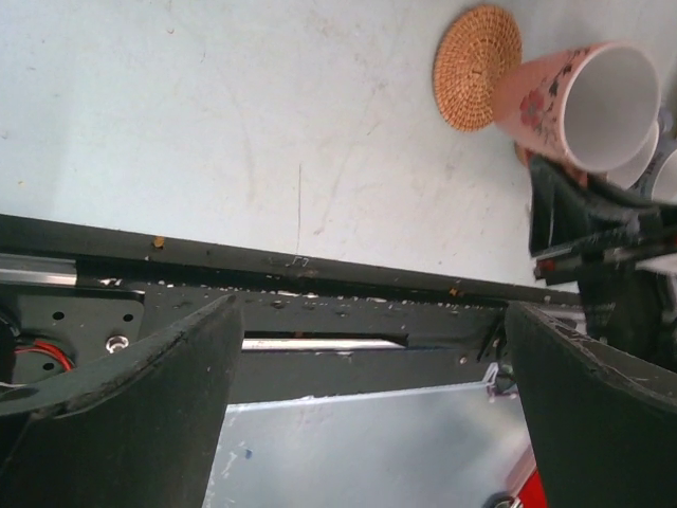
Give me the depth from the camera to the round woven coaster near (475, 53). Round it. Roughly 36 cm
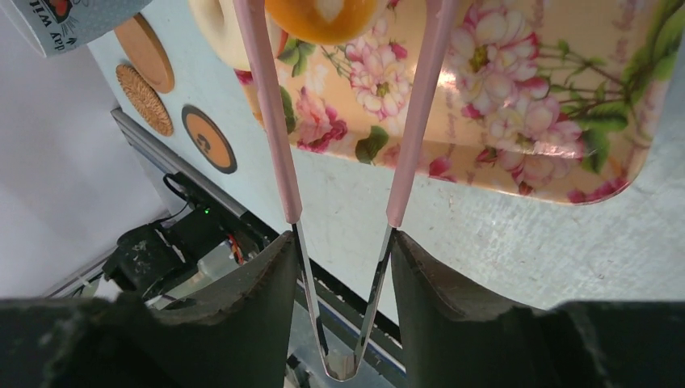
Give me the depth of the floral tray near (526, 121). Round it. Roughly 13 cm
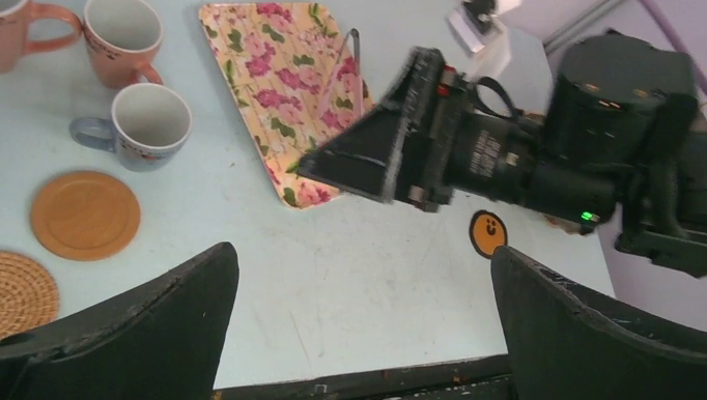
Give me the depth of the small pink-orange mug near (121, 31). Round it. Roughly 46 cm
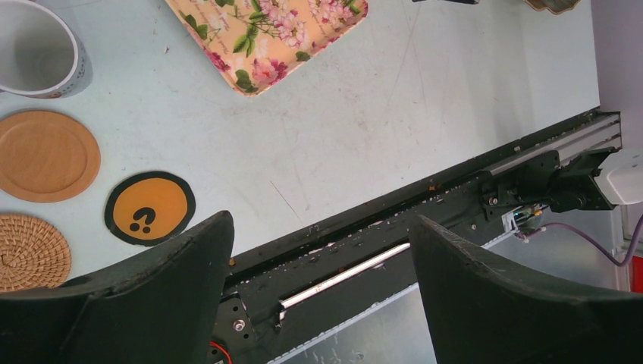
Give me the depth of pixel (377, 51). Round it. Roughly 45 cm
